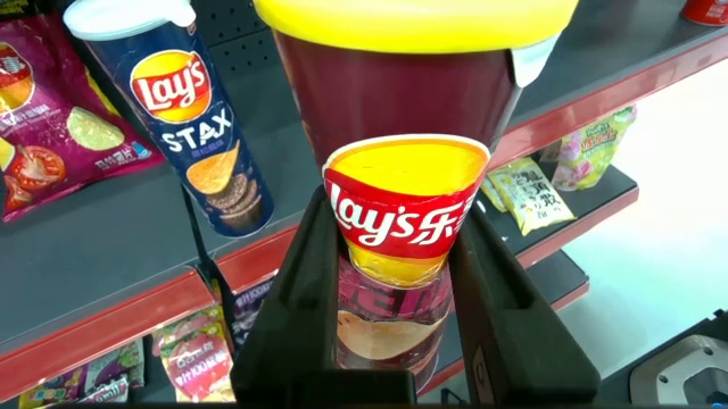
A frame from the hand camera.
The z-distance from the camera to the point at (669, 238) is 137.6cm.
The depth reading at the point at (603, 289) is 126.8cm.
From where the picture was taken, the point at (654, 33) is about 50.7cm away.
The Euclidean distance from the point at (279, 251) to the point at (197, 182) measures 9.9cm.
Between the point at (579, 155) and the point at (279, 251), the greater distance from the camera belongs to the point at (579, 155).
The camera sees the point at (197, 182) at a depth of 29.6cm.
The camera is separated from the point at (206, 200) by 31.4cm.
